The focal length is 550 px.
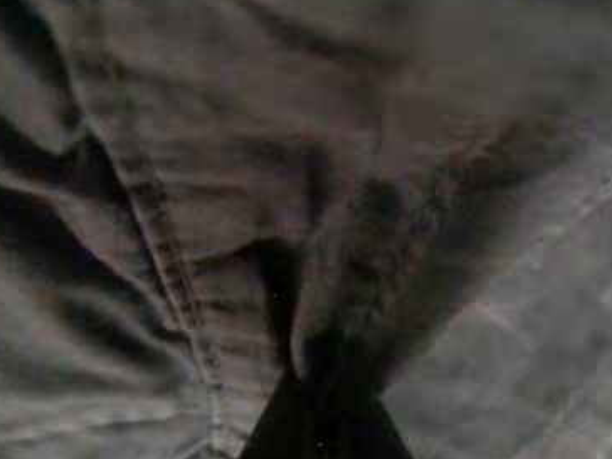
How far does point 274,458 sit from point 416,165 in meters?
0.068

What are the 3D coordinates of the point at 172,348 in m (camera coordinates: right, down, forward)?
(-0.032, 0.029, 0.135)

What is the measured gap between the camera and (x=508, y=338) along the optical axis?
0.445 feet

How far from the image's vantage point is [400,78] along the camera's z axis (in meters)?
0.105

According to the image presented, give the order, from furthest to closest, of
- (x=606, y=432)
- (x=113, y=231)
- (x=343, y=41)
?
(x=606, y=432)
(x=113, y=231)
(x=343, y=41)

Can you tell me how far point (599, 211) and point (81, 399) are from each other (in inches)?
5.39

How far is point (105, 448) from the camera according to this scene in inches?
6.13

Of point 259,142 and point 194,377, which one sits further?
point 194,377

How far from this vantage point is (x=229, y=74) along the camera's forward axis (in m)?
0.105

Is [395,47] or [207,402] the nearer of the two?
[395,47]

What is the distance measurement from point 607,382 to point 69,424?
0.143 meters

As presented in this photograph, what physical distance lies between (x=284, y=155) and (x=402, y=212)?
28 millimetres

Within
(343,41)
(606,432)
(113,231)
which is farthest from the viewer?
(606,432)

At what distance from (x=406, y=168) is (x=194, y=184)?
4.5cm

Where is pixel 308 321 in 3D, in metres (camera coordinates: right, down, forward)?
(0.001, 0.020, 0.120)

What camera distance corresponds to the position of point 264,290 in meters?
0.123

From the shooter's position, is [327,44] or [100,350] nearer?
[327,44]

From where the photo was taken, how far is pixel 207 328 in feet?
0.423

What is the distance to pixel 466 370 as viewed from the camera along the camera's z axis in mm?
138

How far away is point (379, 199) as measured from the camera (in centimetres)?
11.5

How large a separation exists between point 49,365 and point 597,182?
5.50 inches

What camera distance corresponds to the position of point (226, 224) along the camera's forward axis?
4.71 inches

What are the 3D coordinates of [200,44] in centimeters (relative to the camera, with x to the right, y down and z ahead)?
(-2.0, -3.5, 10.3)
